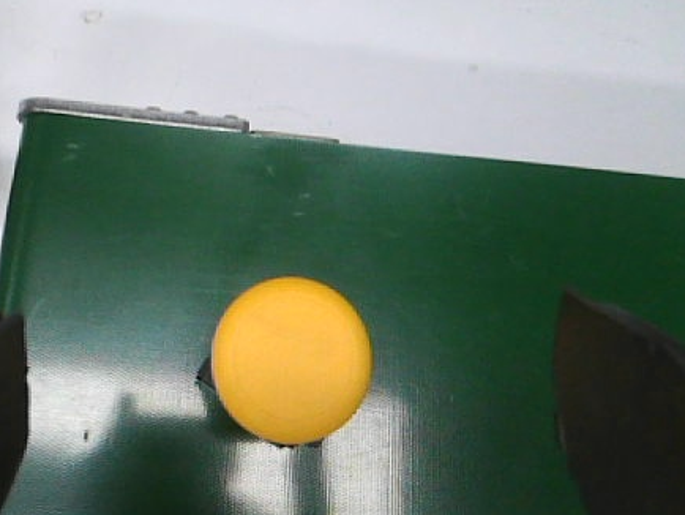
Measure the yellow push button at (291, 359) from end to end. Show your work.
Physical span ≈ 3.5 cm
Edges: (291, 277), (291, 444)
Apparent span = 444 - 277 = 167 px
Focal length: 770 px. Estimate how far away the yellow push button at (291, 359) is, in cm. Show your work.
Distance = focal length · physical span / apparent span = 770 · 3.5 / 167 = 16.1 cm
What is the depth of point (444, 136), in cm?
35.4
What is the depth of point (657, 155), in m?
0.362
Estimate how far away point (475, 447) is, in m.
0.250
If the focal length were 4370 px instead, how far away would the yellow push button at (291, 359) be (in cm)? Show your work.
Distance = focal length · physical span / apparent span = 4370 · 3.5 / 167 = 91.6 cm
